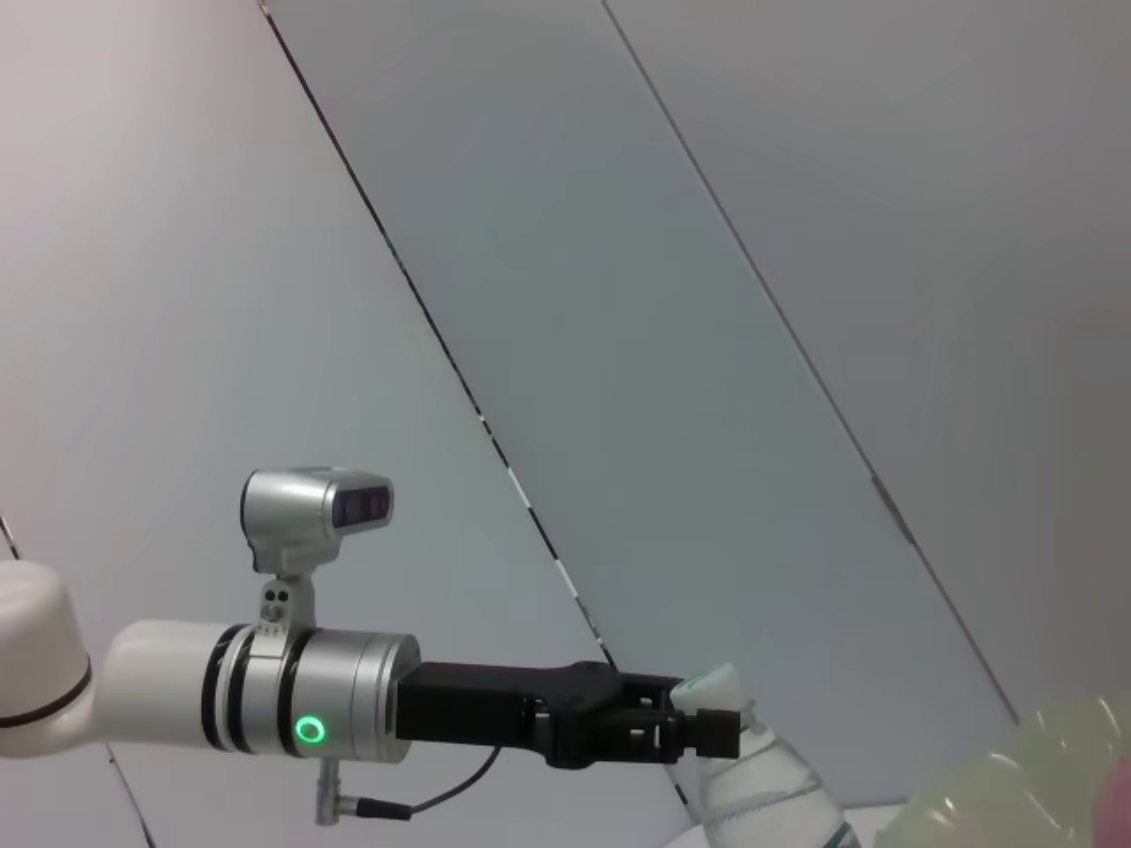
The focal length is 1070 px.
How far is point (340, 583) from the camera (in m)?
0.91
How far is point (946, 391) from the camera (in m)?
0.60
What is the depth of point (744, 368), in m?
0.71
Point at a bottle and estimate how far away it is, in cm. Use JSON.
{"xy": [764, 799], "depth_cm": 43.6}
